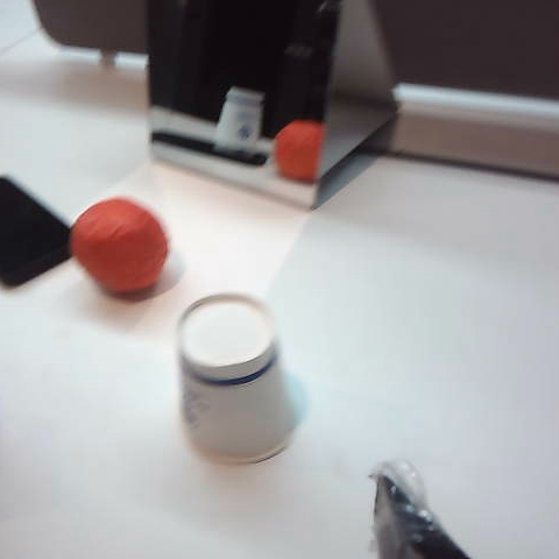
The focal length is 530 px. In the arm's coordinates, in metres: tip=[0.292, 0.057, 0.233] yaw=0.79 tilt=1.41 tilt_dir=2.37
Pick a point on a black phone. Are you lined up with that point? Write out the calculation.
Black phone: at (7, 227)
Going straight down, the gripper lands: below the image
Error right in the image: about -0.212 m
Error up in the image: about 0.346 m
Image right, in the arm's axes = (cos(yaw), sin(yaw)) = (cos(0.79), sin(0.79)) = (0.704, 0.710)
Image up, in the arm's axes = (-sin(yaw), cos(yaw)) = (-0.710, 0.704)
Move = error right * image right + error up * image up = -0.212 * (0.704, 0.710) + 0.346 * (-0.710, 0.704) = (-0.395, 0.093) m
New position = tip + move = (0.292, 0.057) + (-0.395, 0.093) = (-0.103, 0.150) m
Distance to move = sqrt((-0.395)^2 + 0.093^2) = 0.406 m
Lined up (within 0.02 m)? 0.406 >= 0.02, so no
